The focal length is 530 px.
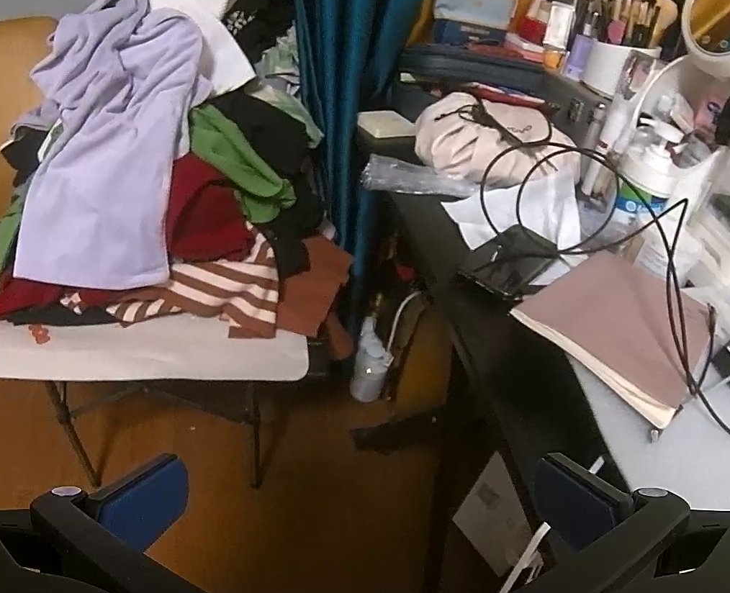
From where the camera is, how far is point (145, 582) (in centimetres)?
6.0

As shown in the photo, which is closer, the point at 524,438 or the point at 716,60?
the point at 524,438

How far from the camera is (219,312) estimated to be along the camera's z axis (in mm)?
802

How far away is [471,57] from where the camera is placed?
878 mm

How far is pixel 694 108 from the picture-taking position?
0.77 m

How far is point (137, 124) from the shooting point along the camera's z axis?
0.73 meters

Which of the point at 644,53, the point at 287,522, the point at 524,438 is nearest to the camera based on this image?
the point at 524,438

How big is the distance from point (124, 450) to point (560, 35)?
129.3 centimetres

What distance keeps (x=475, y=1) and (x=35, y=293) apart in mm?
929

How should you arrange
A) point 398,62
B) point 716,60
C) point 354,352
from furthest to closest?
point 354,352 → point 398,62 → point 716,60

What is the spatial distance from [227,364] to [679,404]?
58.9 centimetres

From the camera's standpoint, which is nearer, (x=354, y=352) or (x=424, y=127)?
(x=424, y=127)

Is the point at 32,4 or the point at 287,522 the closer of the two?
the point at 287,522

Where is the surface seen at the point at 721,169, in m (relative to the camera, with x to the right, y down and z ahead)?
(0.520, -0.194, 0.655)

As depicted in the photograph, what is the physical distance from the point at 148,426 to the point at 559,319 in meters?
1.04

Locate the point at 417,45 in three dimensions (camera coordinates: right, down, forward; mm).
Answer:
(96, -457, 912)

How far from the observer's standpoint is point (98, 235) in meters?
0.71

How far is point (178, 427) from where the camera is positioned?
1.22 meters

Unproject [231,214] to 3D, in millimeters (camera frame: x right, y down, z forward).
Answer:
(-200, -124, 797)

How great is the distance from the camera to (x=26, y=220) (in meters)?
0.71

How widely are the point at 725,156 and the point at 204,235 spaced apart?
2.548ft

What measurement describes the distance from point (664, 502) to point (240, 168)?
0.81 metres

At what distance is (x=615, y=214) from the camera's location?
2.406 feet
